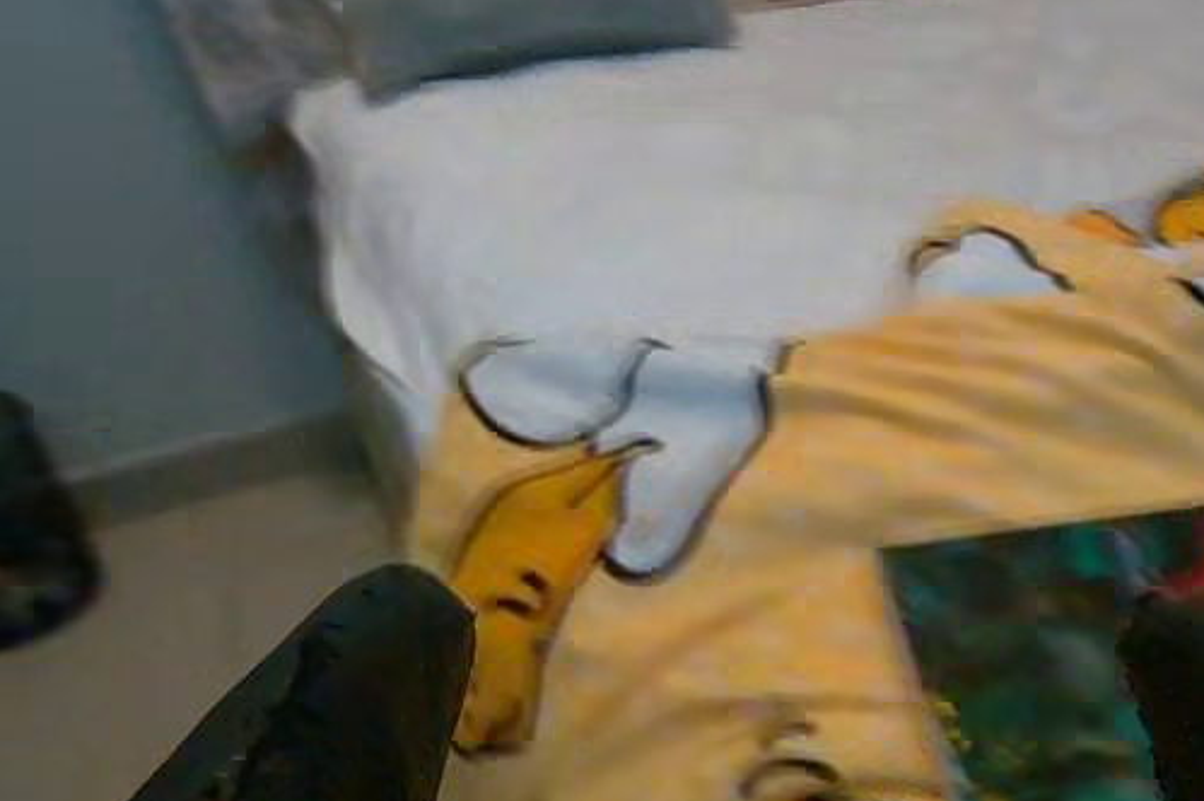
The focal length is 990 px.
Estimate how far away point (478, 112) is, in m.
0.915
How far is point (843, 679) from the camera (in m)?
0.313
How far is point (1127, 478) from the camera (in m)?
0.360
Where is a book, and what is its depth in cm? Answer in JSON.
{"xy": [1009, 618], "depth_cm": 31.6}
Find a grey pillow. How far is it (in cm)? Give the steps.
Position in the image: (421, 22)
Opposite edges: (348, 32), (729, 32)
Size in pixels = 729 - 348 = 381 px
True size ≈ 38.0 cm
Distance = focal length · true size / size in pixels = 990 · 38.0 / 381 = 98.7 cm
